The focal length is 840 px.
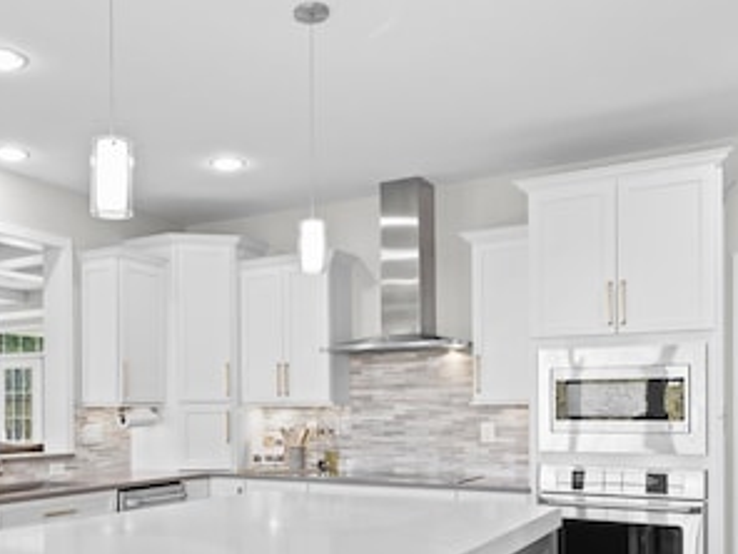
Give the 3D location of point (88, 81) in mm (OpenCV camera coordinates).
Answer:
(-1191, -823, 3563)

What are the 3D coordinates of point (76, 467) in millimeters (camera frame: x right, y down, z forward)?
(-1838, 1190, 4991)

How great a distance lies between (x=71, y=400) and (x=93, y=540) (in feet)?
10.2

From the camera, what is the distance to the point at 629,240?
4.35 meters

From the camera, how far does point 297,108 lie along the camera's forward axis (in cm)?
405

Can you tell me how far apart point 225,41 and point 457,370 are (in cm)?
266

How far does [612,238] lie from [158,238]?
2.69 metres

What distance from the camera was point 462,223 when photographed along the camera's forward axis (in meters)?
5.40

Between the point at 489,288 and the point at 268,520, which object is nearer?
the point at 268,520

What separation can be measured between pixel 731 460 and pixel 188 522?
10.5 ft

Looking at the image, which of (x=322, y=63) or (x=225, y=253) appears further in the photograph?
(x=225, y=253)

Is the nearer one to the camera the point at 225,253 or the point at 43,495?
the point at 43,495

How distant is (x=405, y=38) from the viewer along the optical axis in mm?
3413

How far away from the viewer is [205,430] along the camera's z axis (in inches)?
209

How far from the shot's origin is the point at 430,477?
4.88 meters

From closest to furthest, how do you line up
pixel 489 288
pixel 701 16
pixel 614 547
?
pixel 701 16
pixel 614 547
pixel 489 288

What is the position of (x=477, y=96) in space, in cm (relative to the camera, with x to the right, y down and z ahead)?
(45, -78, 403)

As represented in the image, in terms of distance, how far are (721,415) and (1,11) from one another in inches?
139

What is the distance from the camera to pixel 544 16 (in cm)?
332

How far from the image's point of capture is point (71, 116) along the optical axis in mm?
3933

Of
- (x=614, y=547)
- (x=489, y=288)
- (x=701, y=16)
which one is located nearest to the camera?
(x=701, y=16)

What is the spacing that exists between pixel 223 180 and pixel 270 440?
5.87ft

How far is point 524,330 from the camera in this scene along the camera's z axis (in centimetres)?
479
